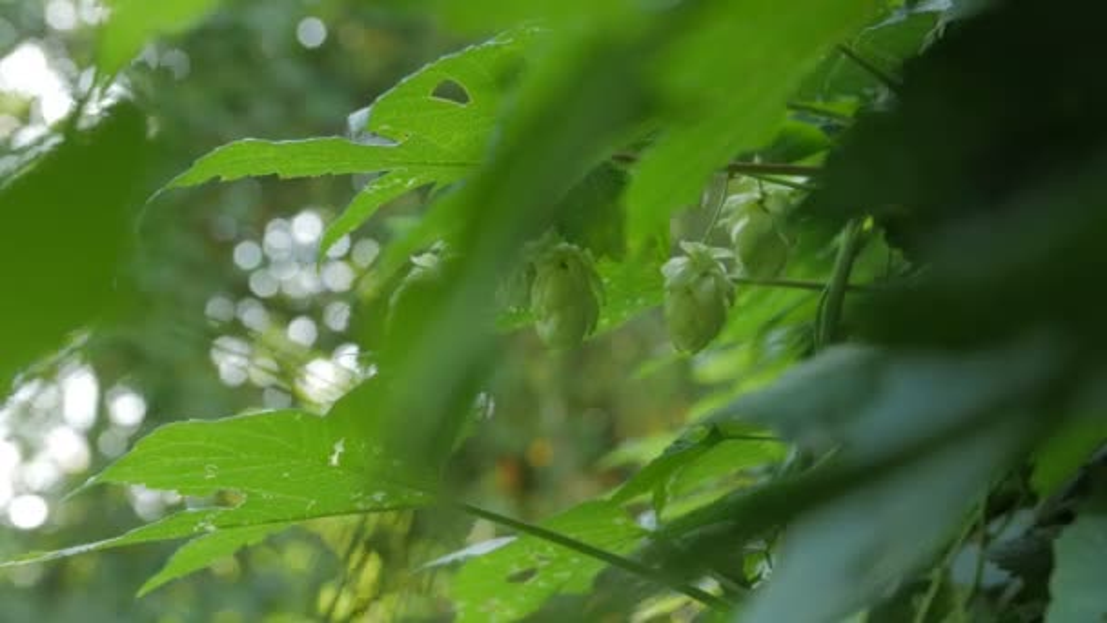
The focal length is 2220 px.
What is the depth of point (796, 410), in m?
0.535
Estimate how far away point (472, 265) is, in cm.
45.1
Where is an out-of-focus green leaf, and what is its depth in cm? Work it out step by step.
Location: (874, 467)
Endpoints: (674, 565), (1053, 343)
Apparent size = sqrt((1053 - 674)^2 + (565 - 343)^2) = 439 px
Physical size: about 9.5 cm
Distance from the camera = focal length * physical size / apparent size = 2220 * 9.5 / 439 = 48.0 cm
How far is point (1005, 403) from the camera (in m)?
0.462
